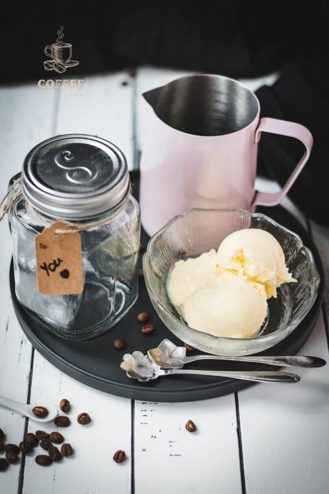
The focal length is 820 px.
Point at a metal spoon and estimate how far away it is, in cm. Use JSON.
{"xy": [154, 371], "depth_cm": 63.1}
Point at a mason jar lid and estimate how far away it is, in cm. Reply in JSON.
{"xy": [75, 177], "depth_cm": 58.8}
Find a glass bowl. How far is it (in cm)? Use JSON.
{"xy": [209, 237], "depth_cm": 72.2}
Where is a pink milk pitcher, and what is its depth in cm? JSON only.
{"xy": [204, 148], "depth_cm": 65.8}
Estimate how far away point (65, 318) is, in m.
0.656
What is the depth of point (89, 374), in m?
0.631
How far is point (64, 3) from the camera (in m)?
0.904
